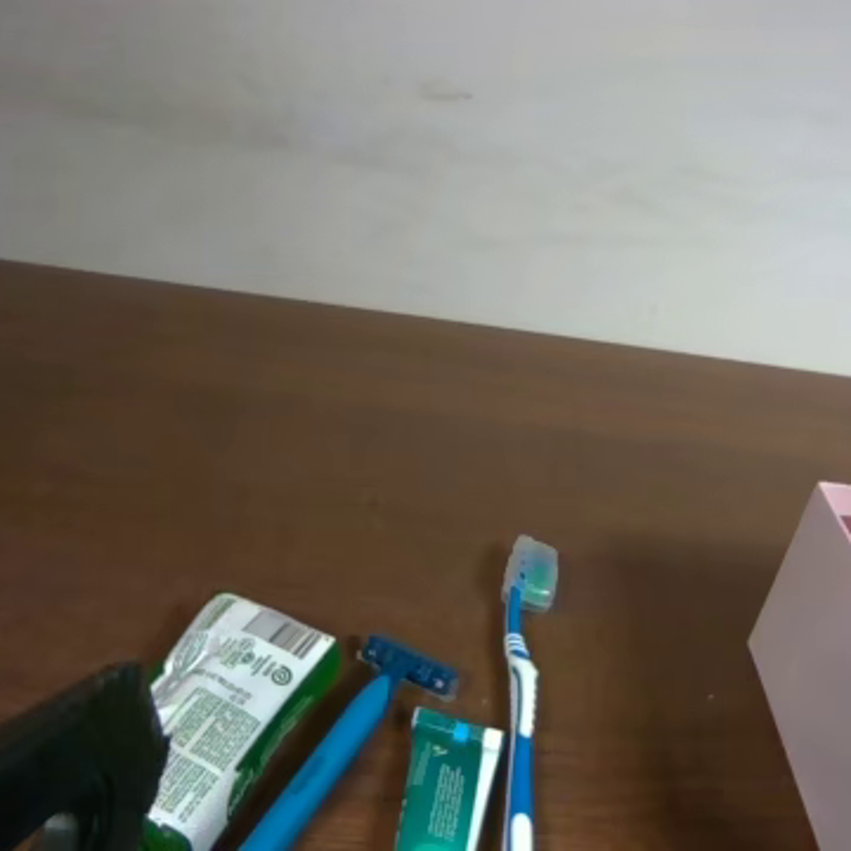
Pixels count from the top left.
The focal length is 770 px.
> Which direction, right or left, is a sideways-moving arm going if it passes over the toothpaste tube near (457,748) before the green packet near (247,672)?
left
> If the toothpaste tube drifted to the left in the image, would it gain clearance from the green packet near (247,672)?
no
